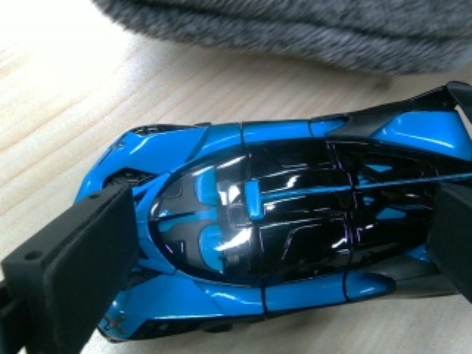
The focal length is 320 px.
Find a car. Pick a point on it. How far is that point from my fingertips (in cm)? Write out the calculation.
Where the fingertips would meet: pixel (278, 198), depth: about 11.4 cm
Car: pixel (286, 204), depth: about 9.2 cm
Forward = object depth - fingertip depth = 9.2 - 11.4 = -2.2 cm
Right of the fingertips: about 0.1 cm
Down from the fingertips: about 0.0 cm
Straight-line distance = sqrt(forward^2 + right^2 + down^2) = sqrt((-2.2)^2 + 0.1^2 + 0.0^2) = 2.2 cm
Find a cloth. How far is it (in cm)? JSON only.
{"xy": [393, 37], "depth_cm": 12.4}
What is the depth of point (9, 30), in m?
0.15
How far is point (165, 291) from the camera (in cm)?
9.3
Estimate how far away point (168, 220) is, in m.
0.10
